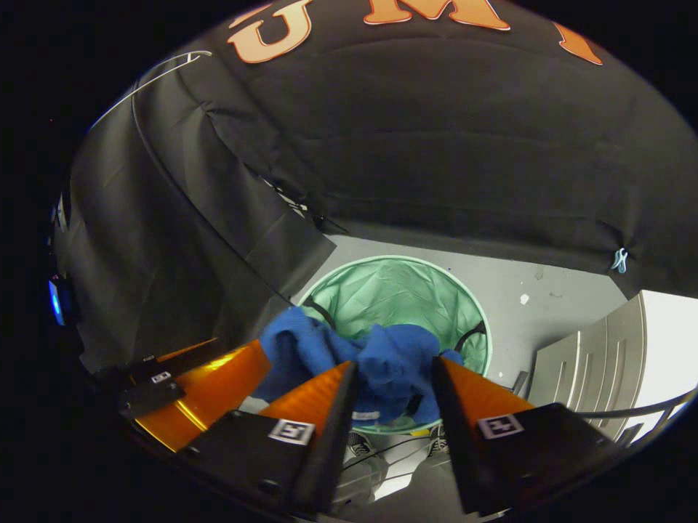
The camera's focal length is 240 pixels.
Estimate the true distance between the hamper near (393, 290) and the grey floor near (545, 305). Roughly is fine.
66 centimetres
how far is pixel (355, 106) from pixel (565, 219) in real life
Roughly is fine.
86 centimetres
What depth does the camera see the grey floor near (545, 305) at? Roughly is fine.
66 centimetres
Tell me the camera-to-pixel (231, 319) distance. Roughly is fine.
97 centimetres
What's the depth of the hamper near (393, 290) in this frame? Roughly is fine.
58 centimetres
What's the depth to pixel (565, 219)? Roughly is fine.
58 centimetres
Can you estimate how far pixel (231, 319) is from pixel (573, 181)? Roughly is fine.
150 centimetres
